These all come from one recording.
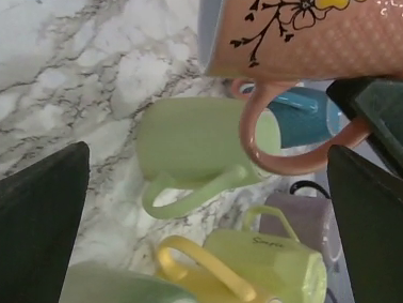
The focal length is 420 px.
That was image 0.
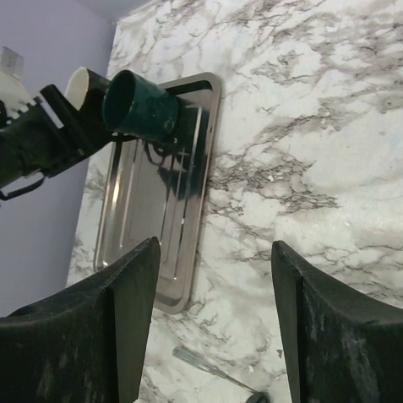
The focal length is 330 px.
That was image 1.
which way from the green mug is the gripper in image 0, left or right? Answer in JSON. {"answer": "left"}
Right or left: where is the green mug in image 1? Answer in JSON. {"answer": "left"}
